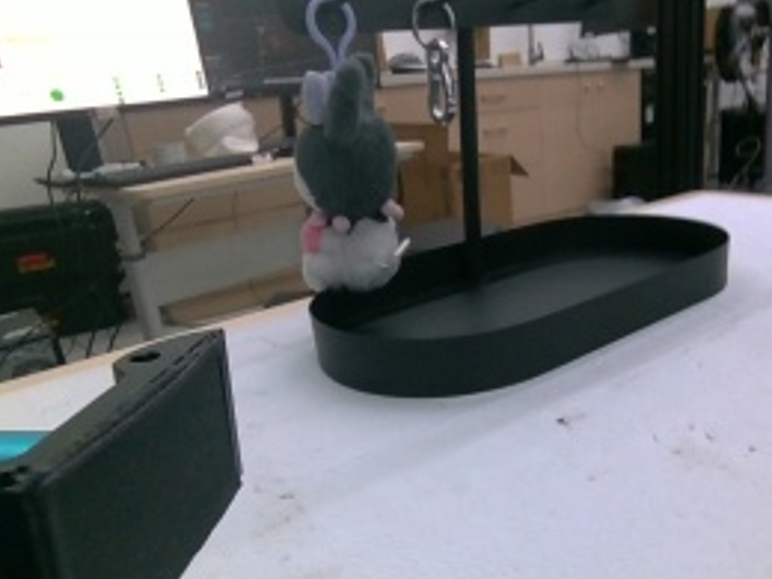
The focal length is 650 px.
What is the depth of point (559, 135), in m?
3.264
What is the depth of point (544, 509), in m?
0.215
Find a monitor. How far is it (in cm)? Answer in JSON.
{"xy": [25, 43], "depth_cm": 134.8}
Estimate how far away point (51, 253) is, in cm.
230.0
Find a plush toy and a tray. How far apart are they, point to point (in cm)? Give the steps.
Plush toy: at (345, 146), depth ~ 32.9 cm
Tray: at (503, 304), depth ~ 41.7 cm
Gap across the image ~ 11.5 cm
Depth gap = 41.7 - 32.9 = 8.8 cm
Total distance = sqrt(gap across the image**2 + depth gap**2) = sqrt(11.5**2 + 8.8**2) = 14.5 cm
